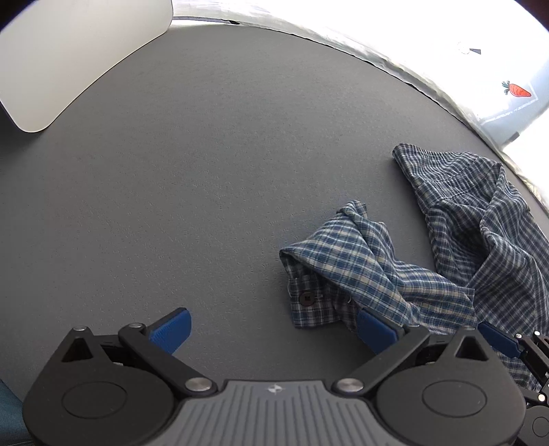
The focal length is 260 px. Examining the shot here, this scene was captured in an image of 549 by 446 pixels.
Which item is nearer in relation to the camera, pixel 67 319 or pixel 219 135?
pixel 67 319

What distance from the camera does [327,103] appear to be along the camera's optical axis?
1.026ft

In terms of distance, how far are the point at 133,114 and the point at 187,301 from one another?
24.8 centimetres

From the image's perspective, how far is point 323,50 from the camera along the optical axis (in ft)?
1.25

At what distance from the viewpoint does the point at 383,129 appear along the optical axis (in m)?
0.32

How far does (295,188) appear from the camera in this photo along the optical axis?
0.25 m

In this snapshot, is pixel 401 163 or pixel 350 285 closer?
pixel 350 285

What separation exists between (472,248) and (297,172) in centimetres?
23.4

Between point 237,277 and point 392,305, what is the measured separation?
125mm

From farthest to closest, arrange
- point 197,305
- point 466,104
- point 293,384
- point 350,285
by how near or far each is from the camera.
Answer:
1. point 466,104
2. point 197,305
3. point 350,285
4. point 293,384

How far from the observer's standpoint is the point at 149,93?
10.82 inches

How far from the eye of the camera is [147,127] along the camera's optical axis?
0.25 m

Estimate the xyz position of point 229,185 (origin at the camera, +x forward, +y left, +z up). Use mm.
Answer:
(242, 43, 63)

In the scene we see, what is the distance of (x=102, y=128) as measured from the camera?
0.805ft

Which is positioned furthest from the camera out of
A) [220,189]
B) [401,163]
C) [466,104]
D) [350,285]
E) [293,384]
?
[466,104]

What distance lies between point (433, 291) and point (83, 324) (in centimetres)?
30.0

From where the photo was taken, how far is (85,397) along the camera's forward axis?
44 mm

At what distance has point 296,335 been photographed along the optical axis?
205mm

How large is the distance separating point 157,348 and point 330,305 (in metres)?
0.15

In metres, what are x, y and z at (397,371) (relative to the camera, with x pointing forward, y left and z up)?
(0.068, -0.040, -0.039)

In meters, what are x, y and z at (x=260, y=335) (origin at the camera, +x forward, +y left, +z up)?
(0.200, 0.010, -0.069)

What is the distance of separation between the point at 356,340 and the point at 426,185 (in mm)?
196
